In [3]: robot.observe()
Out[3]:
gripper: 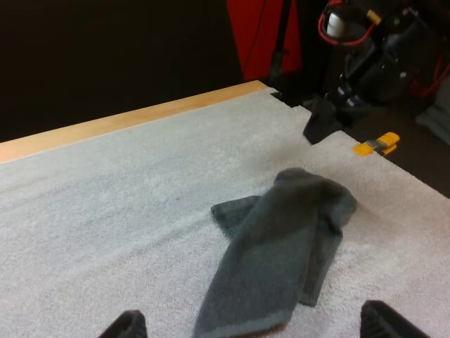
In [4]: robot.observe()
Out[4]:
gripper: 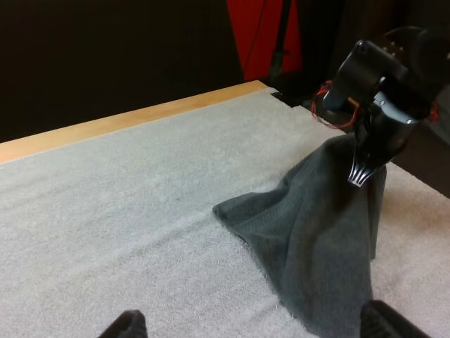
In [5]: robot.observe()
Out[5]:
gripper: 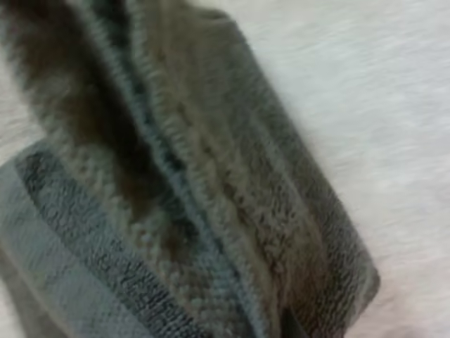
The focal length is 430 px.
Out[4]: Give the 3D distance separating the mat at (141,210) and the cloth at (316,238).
About 23.8 cm.
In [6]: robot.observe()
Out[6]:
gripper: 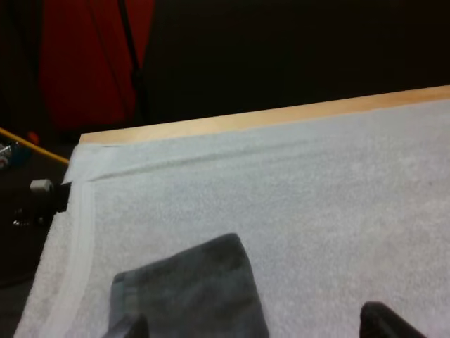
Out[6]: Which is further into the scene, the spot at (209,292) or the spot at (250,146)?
The spot at (250,146).
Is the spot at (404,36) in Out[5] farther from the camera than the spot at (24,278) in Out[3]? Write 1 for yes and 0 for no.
0
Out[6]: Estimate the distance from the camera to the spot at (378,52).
About 107.5 cm.
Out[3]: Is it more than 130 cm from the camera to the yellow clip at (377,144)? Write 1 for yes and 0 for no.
0
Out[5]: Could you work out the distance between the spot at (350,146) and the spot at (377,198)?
About 2.7 cm.
